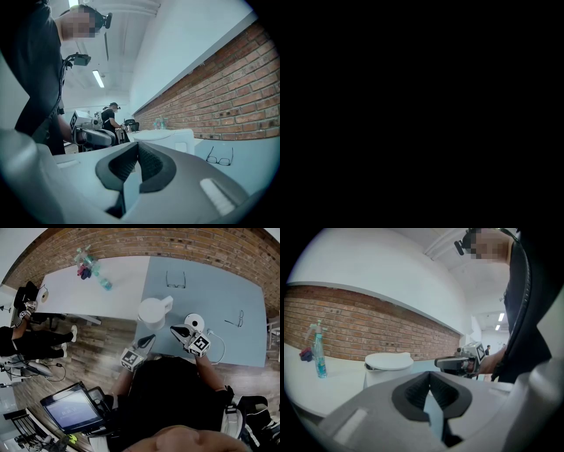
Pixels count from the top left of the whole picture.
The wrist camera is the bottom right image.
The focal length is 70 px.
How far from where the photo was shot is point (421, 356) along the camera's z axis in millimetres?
991

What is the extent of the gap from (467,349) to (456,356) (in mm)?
45

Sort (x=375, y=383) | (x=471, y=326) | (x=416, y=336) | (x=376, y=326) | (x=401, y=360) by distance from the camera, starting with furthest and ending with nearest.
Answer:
(x=471, y=326) > (x=416, y=336) > (x=376, y=326) > (x=401, y=360) > (x=375, y=383)

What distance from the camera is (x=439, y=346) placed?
1.279 metres

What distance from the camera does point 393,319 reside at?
2.361 ft

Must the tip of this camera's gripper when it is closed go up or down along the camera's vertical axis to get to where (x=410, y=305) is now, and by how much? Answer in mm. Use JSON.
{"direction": "up", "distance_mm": 454}

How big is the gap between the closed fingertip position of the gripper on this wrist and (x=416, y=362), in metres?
0.804

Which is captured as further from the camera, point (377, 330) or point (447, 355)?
point (447, 355)

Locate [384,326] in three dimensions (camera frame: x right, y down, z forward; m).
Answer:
(-0.458, -0.146, 0.659)

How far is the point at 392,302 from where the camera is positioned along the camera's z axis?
65.6 centimetres

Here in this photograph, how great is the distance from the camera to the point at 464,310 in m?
1.878

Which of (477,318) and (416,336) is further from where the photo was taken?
(477,318)

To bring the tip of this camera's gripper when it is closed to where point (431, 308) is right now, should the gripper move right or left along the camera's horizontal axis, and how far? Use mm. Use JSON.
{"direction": "right", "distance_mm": 77}

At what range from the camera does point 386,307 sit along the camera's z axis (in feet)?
2.173

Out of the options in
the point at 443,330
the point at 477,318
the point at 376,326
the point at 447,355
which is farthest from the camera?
the point at 477,318

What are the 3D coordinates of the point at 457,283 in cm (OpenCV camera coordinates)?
(107.4, -185.1, 168.3)

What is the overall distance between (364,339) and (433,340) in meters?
0.993

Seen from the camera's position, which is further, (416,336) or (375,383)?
(416,336)

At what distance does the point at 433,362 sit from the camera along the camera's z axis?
1.001m

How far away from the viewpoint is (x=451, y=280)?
4.598 feet

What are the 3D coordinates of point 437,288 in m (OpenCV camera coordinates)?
(0.216, -0.935, 1.033)

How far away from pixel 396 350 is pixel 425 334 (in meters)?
0.503

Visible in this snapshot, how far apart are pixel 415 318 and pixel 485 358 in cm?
89.0

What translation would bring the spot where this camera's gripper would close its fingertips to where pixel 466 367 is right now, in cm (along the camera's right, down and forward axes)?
(13.0, 4.1, 8.1)

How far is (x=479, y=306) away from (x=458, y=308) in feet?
2.702

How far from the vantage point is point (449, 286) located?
4.338 ft
